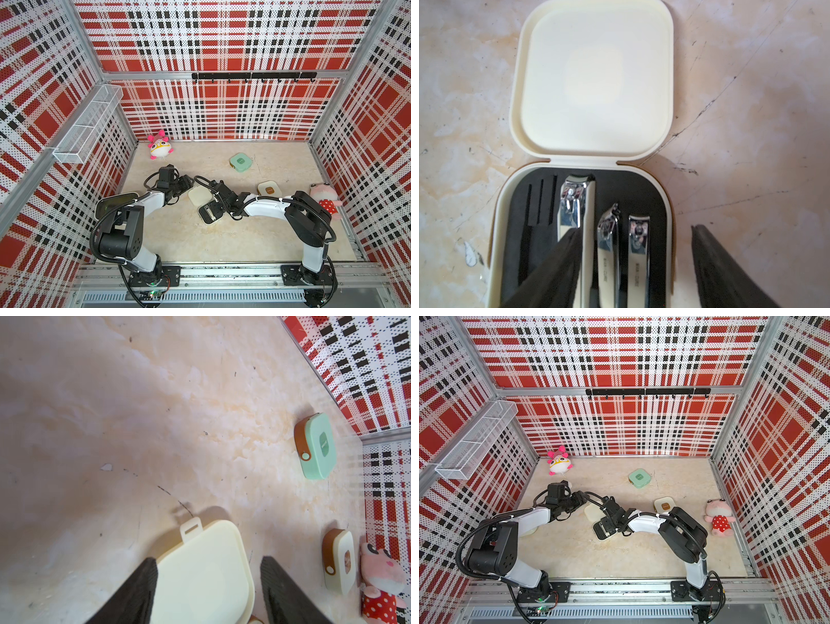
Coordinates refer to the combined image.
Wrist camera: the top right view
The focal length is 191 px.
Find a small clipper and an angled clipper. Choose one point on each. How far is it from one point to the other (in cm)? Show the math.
Small clipper: at (638, 233), depth ≈ 10.8 cm
Angled clipper: at (607, 233), depth ≈ 11.0 cm
Difference in the image plane ≈ 1.8 cm
Depth difference = 11.0 - 10.8 = 0.2 cm
Distance = sqrt(difference in the image plane^2 + depth difference^2) = sqrt(1.8^2 + 0.2^2) = 1.8 cm
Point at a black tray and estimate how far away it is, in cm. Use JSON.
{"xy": [639, 186], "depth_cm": 11.4}
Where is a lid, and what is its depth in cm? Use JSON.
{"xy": [596, 80], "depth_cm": 13.8}
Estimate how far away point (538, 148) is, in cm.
13.4
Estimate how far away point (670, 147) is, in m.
0.129
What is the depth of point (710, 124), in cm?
12.9
